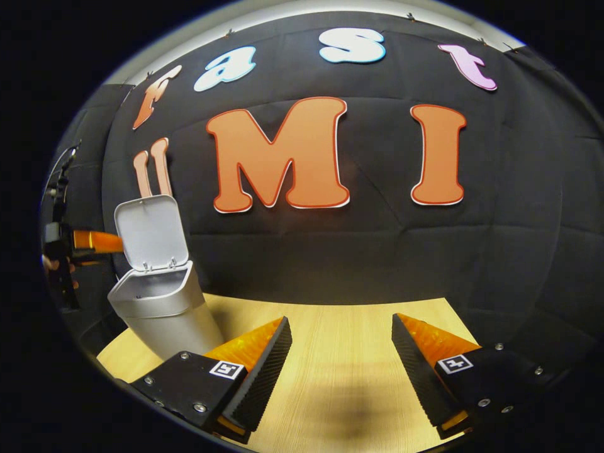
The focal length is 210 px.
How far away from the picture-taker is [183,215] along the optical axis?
1.837 feet

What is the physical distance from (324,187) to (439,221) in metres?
0.306

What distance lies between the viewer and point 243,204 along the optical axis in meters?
0.497

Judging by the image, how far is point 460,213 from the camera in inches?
15.96

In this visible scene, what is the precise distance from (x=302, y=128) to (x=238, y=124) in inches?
6.59

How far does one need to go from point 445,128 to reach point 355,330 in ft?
2.066

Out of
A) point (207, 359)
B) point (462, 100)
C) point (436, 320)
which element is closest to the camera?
point (207, 359)

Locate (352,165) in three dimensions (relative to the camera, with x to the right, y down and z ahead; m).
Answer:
(0.107, -0.154, 0.421)

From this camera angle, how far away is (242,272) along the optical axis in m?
0.586

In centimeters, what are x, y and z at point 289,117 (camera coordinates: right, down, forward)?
(-3.8, -28.1, 40.3)

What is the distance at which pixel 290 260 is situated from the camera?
21.08 inches

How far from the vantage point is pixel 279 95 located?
0.393m

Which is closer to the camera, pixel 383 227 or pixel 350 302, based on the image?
pixel 383 227

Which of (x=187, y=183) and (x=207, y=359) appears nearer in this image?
(x=207, y=359)

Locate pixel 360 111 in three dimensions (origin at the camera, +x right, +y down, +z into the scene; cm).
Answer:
(11.8, -29.4, 37.4)

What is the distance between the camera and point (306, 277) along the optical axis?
1.804 feet

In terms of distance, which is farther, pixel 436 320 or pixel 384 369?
pixel 436 320

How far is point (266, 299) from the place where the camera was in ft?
2.011

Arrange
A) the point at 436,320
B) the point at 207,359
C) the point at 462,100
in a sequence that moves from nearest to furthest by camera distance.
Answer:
the point at 207,359, the point at 462,100, the point at 436,320

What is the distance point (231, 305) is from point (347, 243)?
457 millimetres

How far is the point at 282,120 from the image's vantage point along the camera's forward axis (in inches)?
16.21

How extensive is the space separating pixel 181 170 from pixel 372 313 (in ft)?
2.419

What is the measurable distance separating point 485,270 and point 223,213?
0.820m
